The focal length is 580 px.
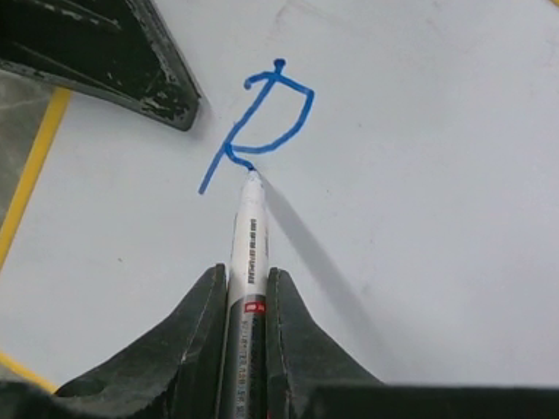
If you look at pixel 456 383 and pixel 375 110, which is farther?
pixel 456 383

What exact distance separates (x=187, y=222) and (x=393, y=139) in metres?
0.080

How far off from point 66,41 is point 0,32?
24 millimetres

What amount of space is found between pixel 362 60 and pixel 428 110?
0.081ft

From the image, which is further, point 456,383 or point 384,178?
point 456,383

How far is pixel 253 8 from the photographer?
6.82 inches

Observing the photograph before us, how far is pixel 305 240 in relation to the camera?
20.2 centimetres

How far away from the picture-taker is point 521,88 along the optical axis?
165 millimetres

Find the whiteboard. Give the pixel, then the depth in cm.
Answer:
(491, 155), 17.5 cm

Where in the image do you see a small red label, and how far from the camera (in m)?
[254,305], 0.131 m

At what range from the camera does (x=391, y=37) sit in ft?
0.549

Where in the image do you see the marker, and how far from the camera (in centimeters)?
(247, 257), 14.8 centimeters

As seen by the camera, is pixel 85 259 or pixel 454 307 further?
pixel 85 259

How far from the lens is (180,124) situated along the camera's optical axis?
0.187m

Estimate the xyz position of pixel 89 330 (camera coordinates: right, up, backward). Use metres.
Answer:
(-0.081, -0.052, -0.242)

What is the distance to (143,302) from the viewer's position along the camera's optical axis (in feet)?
0.754

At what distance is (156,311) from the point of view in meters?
0.230

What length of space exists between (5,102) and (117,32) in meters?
0.236

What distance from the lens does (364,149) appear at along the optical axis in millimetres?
183

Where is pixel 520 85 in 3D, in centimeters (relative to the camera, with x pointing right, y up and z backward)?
(6.9, 3.5, -16.4)
